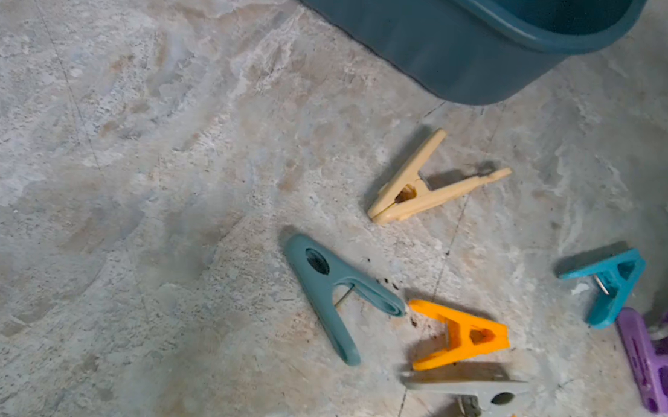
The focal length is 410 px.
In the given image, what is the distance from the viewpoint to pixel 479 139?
0.237 m

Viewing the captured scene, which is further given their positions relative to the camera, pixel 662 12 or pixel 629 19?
pixel 662 12

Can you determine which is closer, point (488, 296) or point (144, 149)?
point (144, 149)

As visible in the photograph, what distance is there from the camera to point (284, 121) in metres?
0.206

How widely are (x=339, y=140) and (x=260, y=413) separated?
127mm

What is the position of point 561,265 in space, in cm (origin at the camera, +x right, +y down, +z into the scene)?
(11.5, 2.9, 22.9)

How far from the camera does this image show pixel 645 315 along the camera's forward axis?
0.767 ft

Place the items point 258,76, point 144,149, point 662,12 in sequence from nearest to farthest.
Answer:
point 144,149 → point 258,76 → point 662,12

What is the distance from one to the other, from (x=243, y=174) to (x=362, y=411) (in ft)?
0.374

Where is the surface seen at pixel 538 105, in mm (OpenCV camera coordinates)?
(114, -54, 255)

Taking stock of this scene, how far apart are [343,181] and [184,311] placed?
0.314 ft

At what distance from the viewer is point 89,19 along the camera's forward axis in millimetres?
191

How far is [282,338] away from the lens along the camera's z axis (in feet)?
0.576

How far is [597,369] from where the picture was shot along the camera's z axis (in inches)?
8.53

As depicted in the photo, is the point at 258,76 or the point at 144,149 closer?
the point at 144,149

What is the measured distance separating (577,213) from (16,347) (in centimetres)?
27.8

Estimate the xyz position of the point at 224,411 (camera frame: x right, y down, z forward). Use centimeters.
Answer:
(-4.6, 7.9, 16.0)

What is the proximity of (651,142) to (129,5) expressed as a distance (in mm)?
303

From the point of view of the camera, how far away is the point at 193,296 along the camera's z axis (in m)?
0.169

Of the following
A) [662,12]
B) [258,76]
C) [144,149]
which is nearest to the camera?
[144,149]

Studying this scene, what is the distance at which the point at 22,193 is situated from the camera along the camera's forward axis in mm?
160

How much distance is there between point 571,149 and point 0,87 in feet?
0.974

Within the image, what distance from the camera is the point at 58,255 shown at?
0.157 m
